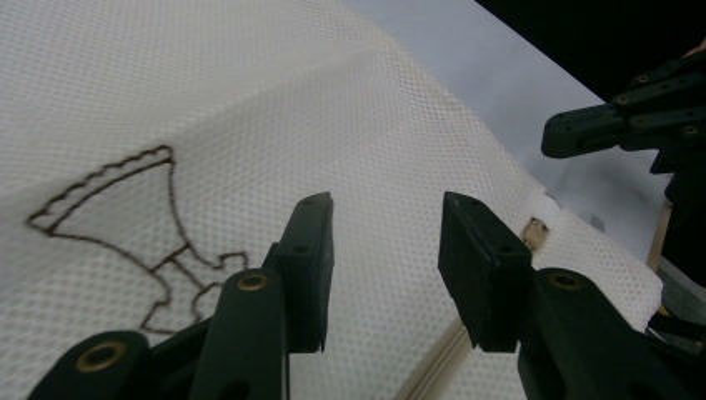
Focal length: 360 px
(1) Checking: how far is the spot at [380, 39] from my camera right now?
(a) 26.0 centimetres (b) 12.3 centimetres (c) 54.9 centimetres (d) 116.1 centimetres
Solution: a
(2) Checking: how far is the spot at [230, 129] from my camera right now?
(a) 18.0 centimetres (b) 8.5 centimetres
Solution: a
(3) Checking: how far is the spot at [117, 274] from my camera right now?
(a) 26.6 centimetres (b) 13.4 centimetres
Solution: b
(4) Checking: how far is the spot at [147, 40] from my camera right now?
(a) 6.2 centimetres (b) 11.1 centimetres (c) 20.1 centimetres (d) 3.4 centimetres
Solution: c
